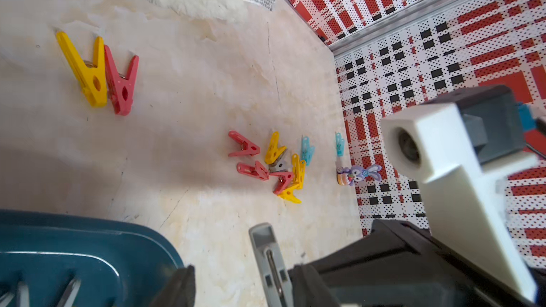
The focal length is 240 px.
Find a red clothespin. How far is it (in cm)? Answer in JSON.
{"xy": [122, 84], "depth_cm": 20.1}
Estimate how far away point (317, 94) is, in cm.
57.3
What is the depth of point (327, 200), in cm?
49.5
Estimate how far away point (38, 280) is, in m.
0.14
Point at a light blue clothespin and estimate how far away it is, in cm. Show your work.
Pixel: (306, 149)
Edges: (306, 165), (308, 137)
Span in pixels = sqrt((308 - 306)^2 + (165 - 137)^2) = 28 px
Actual span: about 5.6 cm
Distance from the camera = focal length * actual span / span in pixels = 240 * 5.6 / 28 = 48.0 cm
